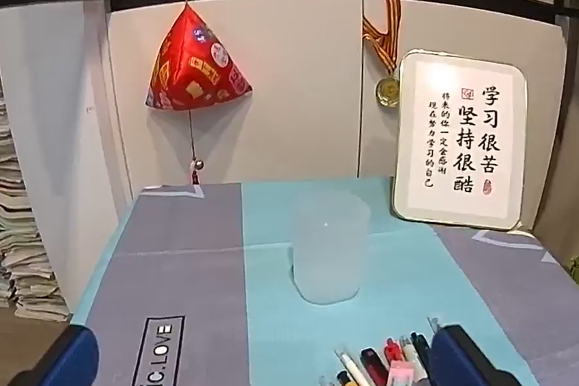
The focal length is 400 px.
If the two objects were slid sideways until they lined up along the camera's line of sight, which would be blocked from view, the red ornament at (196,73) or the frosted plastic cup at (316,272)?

the red ornament

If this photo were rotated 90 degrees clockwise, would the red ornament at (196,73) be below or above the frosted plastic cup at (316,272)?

above

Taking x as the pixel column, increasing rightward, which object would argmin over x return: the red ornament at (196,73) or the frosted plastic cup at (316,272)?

the red ornament

